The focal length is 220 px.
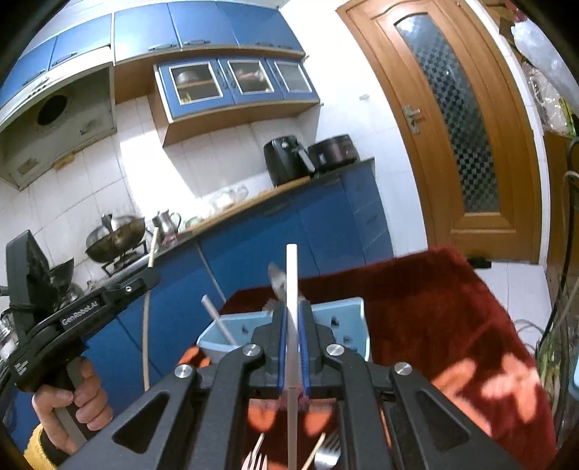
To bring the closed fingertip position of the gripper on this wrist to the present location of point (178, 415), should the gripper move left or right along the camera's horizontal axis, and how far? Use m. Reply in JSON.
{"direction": "left", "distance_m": 0.033}

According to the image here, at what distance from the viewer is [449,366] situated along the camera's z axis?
7.43 inches

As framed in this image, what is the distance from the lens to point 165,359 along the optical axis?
637mm

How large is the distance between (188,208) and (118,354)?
865 mm

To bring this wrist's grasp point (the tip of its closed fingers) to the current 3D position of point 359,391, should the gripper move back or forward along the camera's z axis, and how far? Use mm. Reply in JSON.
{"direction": "back", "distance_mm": 73}

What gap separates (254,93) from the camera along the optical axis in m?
1.02

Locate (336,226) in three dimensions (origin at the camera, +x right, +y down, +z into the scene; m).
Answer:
(0.243, -0.133, 1.156)

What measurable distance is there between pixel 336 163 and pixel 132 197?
121.7 centimetres

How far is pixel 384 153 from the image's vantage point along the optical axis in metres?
1.26

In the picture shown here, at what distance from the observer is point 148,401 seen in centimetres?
4.7

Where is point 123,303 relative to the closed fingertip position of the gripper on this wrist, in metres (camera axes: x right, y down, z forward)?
(-0.137, 0.006, 0.011)

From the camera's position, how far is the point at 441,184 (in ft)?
3.55

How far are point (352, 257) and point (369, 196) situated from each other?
1.440 feet

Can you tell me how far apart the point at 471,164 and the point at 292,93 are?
3.912 feet

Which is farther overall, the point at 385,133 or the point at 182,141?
the point at 385,133

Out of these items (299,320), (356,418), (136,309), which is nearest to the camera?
(356,418)

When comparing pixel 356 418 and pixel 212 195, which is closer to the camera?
pixel 356 418

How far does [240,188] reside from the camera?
1122 millimetres

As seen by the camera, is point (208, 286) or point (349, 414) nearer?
point (349, 414)

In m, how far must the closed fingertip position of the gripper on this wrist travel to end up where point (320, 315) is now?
0.11

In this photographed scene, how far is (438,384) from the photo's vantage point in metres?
0.18

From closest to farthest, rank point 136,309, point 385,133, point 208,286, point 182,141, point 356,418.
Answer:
point 356,418, point 136,309, point 208,286, point 182,141, point 385,133

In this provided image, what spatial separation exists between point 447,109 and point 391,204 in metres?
0.79

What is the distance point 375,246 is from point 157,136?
1536 mm

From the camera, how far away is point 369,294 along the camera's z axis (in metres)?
0.38

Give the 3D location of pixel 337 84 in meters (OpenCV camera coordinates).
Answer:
(0.329, -1.164, 1.196)

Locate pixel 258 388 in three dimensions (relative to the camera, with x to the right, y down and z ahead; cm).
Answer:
(-1.1, 4.7, 6.5)
